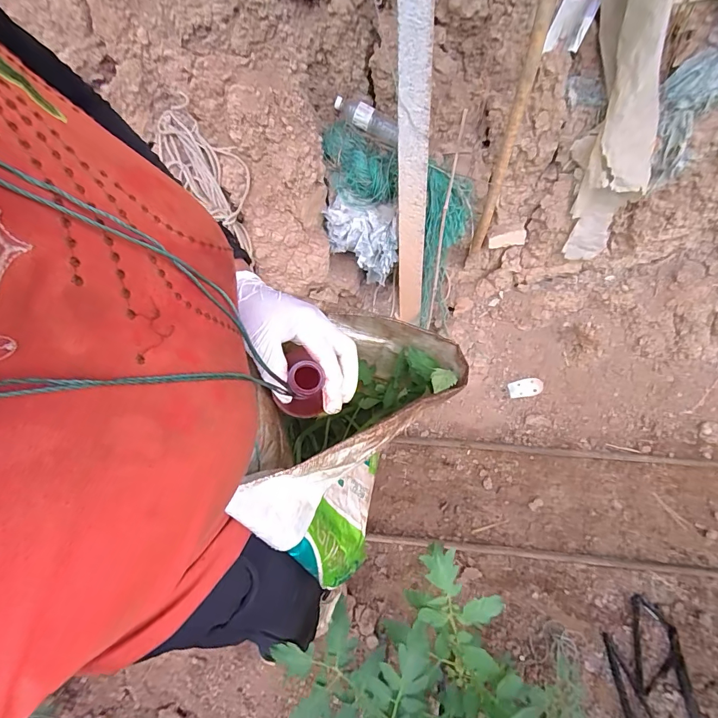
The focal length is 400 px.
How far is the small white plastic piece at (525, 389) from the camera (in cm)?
135.4
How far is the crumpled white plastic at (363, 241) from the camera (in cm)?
119.2
